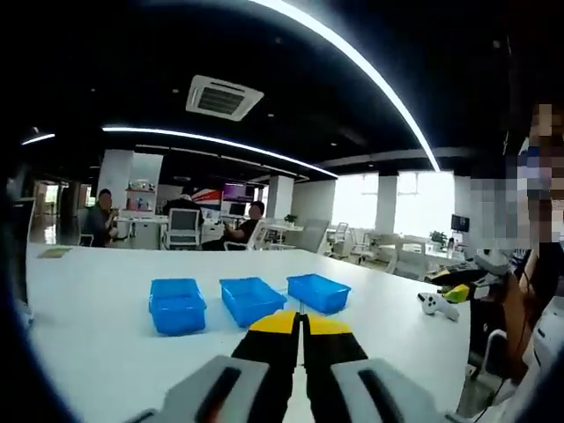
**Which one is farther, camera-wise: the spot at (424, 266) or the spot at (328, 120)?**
spot at (328, 120)

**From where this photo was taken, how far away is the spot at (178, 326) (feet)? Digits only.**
0.9

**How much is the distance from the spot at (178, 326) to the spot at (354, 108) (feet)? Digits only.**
9.9

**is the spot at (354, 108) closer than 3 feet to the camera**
No

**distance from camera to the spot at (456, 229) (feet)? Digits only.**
8.8

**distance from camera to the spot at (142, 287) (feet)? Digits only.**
1.3

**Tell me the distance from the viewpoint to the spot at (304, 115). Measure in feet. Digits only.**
8.6

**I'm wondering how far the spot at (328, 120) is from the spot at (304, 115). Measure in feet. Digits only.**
1.3

